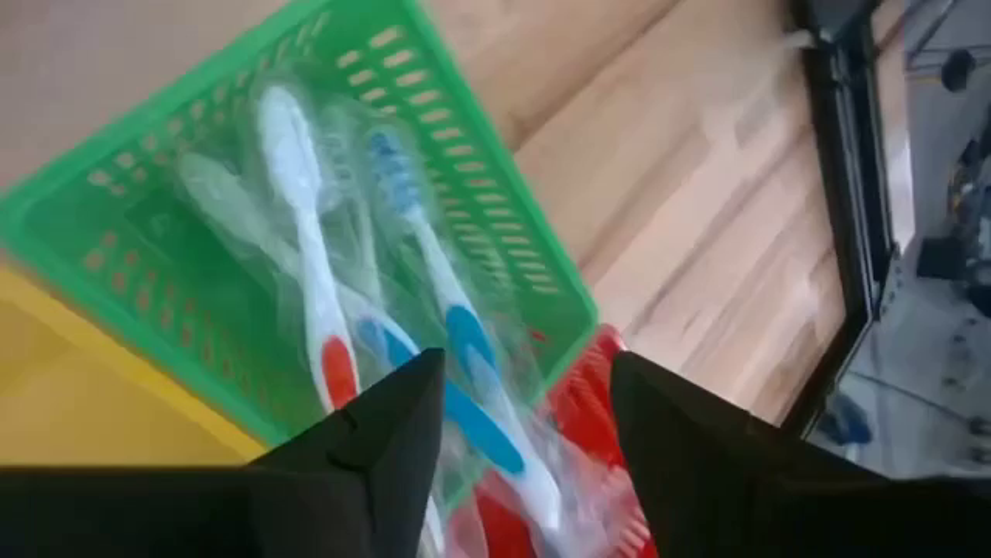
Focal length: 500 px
### Pushing the yellow basket at pixel (95, 409) rightward: does that bring it nearer the image centre?
Yes

### In standard image coordinates, is the x value of the toothbrush at pixel (294, 172) greater than half the image width?
No

